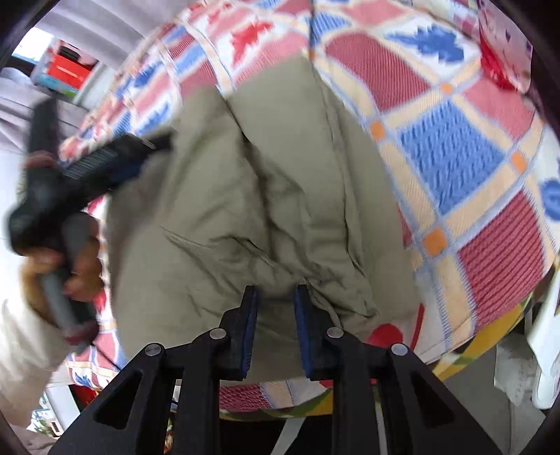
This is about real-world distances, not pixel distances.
Measure the straight-line distance from pixel 435,211 to pixel 163,121.
Around 49.1 cm.
Pixel 157,101 is it farther from camera than pixel 385,103? True or false?
True.
What's the camera depth reading for pixel 432,227?
Around 13.2 cm.
Give me the range from the camera to pixel 408,96.
Around 15.8 cm.
